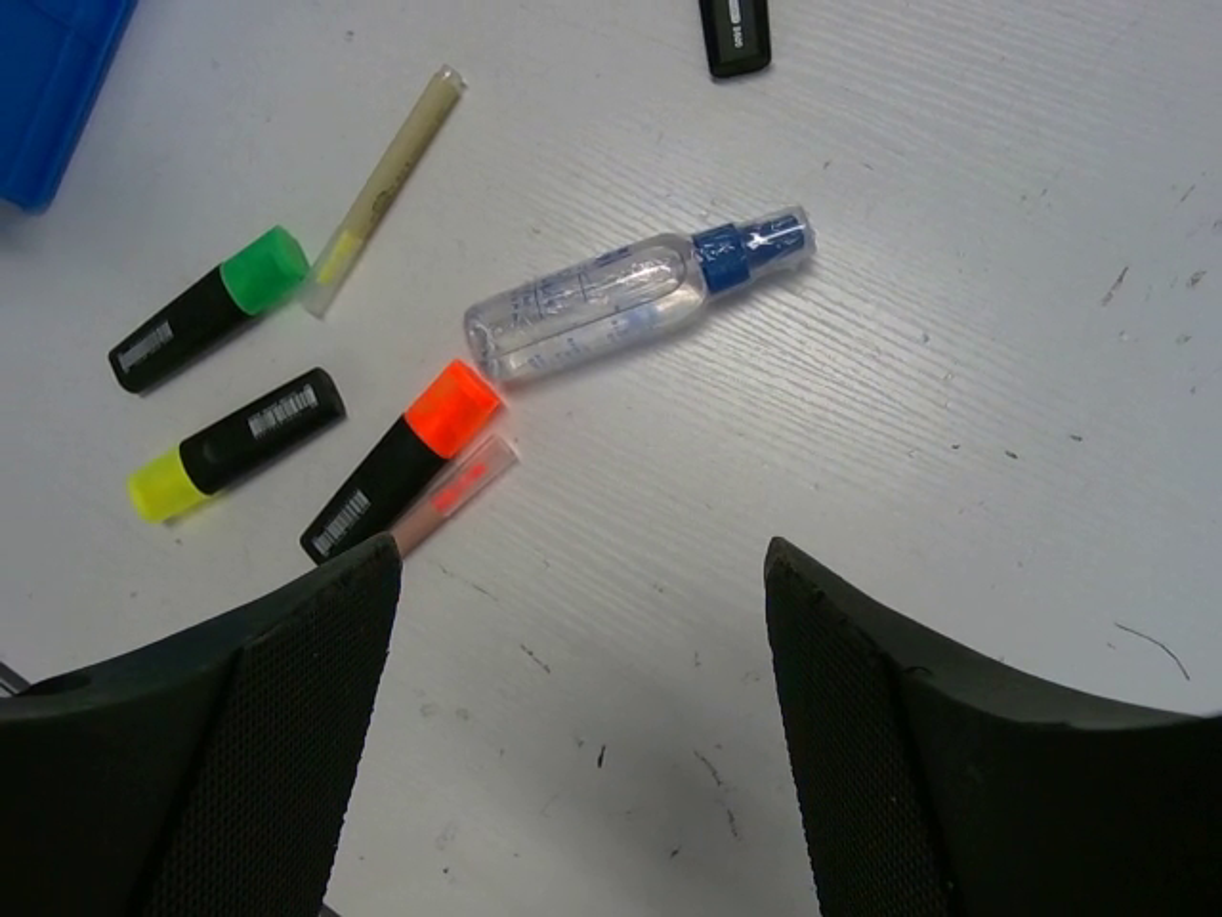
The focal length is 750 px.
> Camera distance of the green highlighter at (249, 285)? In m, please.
0.320
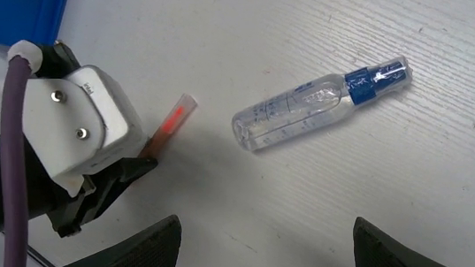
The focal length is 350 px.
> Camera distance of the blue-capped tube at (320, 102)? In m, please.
0.243
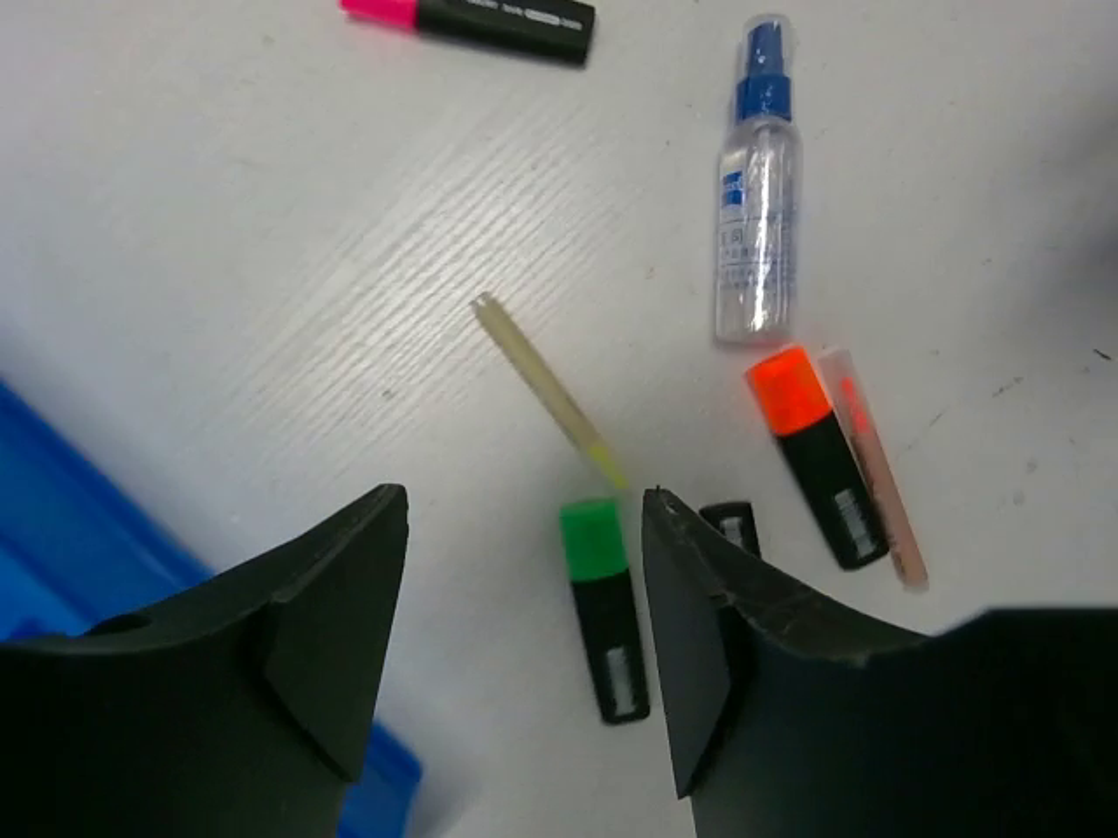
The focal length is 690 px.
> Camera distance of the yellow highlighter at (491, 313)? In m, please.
0.297
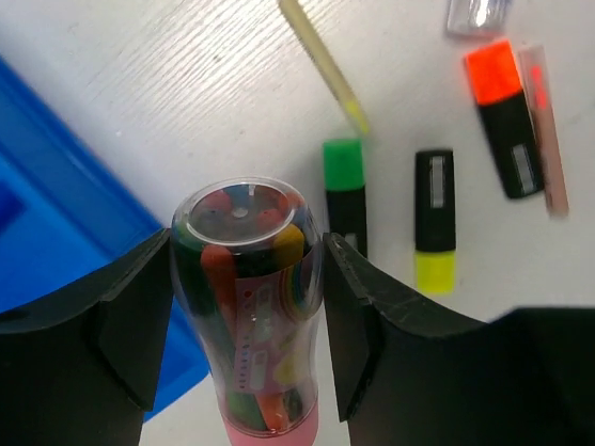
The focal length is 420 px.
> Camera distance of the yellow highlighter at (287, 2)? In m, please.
0.266
